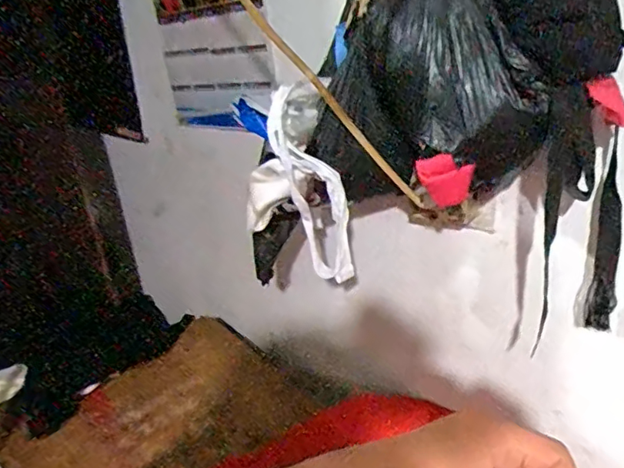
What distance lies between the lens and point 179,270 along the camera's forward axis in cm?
142.8

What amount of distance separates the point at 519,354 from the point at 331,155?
1.284 feet

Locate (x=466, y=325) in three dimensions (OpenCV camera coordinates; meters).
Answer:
(0.239, 0.141, 0.839)

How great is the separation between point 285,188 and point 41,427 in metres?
0.62

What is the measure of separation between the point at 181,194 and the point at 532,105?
0.93m

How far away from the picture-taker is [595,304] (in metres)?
0.63

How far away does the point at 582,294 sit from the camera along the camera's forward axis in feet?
2.16

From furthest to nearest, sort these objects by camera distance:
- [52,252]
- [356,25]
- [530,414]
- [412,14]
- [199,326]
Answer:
[199,326]
[52,252]
[530,414]
[356,25]
[412,14]

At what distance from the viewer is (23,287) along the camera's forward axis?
1.08 m

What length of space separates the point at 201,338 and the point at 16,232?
395 mm

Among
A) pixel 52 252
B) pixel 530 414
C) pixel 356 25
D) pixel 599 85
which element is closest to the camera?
pixel 599 85

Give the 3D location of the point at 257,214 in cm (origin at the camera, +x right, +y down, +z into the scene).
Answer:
(-7.4, -2.7, 75.4)

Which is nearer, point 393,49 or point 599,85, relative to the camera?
point 599,85

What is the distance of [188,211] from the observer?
1.34 meters

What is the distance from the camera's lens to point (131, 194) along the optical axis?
4.275 ft

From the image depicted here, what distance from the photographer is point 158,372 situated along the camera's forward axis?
1.00m

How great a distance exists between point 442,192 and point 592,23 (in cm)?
21.5

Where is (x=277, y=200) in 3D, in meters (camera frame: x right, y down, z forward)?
(-0.046, -0.045, 0.743)

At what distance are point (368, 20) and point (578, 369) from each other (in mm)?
518

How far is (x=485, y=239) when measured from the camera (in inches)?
29.56

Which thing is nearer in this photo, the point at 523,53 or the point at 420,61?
the point at 523,53

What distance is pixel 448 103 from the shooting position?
22.03 inches

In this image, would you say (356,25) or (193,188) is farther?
(193,188)
